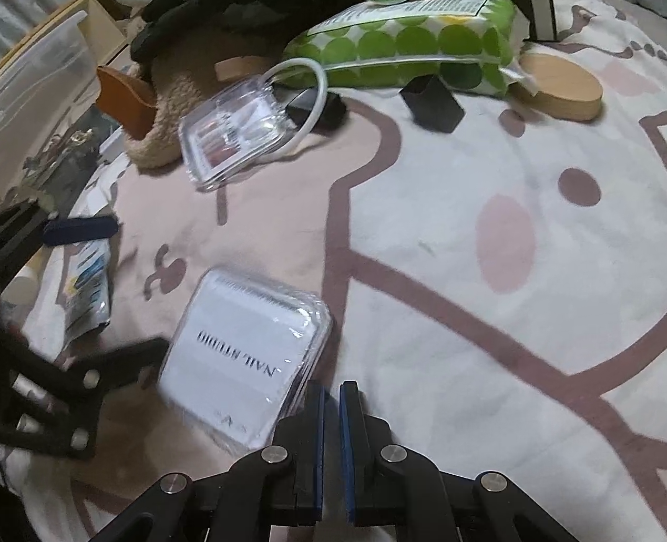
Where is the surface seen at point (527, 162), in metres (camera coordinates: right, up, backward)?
(0.098, 0.059, -0.139)

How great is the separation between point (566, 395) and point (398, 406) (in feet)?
0.214

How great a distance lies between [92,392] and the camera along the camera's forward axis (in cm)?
10.1

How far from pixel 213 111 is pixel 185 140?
29 mm

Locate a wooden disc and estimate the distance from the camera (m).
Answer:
(561, 88), 0.140 m

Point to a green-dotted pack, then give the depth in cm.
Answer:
[412,46], 16.0 cm

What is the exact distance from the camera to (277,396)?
11.6 cm

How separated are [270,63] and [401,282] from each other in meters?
0.196

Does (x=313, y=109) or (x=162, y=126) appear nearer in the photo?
(x=313, y=109)

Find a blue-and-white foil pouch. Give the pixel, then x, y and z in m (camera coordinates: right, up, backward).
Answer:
(86, 288), at (-0.182, -0.007, -0.189)

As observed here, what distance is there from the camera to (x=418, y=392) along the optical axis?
10.9cm

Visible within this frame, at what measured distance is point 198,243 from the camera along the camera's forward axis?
178 millimetres

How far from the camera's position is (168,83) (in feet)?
0.652

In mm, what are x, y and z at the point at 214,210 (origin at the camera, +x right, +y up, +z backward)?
(-73, 38, -188)

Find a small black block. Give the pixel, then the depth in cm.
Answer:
(431, 102), 15.4 cm

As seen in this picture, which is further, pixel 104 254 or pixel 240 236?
pixel 104 254

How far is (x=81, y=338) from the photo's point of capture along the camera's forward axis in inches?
7.08

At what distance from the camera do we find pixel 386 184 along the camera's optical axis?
155mm

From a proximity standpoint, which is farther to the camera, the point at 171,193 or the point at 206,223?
the point at 171,193

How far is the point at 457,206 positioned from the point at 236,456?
146 mm

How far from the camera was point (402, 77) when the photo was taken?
0.181 meters
